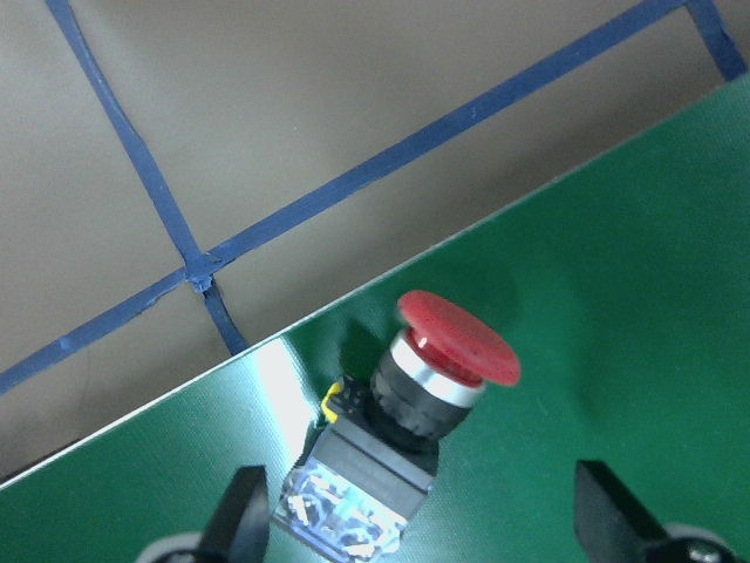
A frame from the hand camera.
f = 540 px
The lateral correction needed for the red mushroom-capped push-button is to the right.
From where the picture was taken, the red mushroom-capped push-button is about 14.6 cm away.
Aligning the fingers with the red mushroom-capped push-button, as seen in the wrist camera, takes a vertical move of 4.1 cm up.
